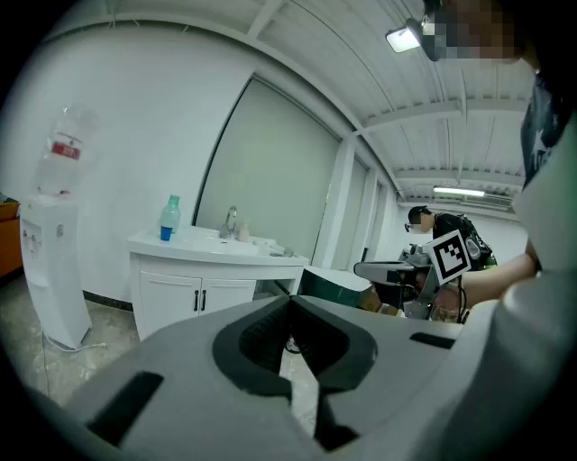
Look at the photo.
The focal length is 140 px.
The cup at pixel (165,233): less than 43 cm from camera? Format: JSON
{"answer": false}

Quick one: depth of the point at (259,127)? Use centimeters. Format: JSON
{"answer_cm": 118.0}

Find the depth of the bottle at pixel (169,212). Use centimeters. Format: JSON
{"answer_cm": 68.8}

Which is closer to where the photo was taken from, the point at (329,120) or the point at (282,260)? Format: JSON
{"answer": "point at (282,260)"}

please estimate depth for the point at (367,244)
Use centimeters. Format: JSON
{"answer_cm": 290.2}

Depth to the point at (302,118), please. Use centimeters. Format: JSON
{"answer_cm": 144.8}

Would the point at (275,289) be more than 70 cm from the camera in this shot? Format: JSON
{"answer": true}

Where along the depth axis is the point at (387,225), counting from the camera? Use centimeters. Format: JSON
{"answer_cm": 304.0}

